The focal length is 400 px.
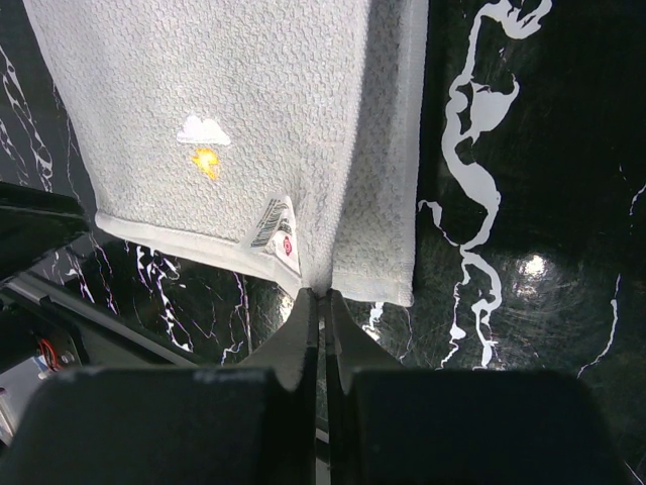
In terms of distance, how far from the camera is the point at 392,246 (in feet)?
0.578

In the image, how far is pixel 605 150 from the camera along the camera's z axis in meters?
0.127

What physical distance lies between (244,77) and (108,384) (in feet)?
0.562

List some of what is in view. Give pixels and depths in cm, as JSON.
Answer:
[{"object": "label", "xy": [275, 230], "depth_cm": 20.1}]

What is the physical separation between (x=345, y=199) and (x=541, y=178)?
7.6cm

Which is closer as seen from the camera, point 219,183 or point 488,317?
point 488,317

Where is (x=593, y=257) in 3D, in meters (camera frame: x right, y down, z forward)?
(0.096, 0.004, 0.141)

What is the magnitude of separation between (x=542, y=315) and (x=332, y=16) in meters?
0.144

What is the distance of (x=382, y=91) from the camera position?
0.150 m

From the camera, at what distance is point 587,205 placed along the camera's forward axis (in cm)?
13.5

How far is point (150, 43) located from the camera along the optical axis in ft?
0.653

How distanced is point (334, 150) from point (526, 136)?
7.2 centimetres

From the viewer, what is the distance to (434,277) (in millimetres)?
176

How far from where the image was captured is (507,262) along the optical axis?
15.7cm

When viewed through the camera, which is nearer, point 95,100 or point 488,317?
point 488,317

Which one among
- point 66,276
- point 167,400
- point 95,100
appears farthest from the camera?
point 66,276

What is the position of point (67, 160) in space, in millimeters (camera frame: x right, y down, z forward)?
(-195, -65, 293)

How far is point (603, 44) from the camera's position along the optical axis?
0.384ft
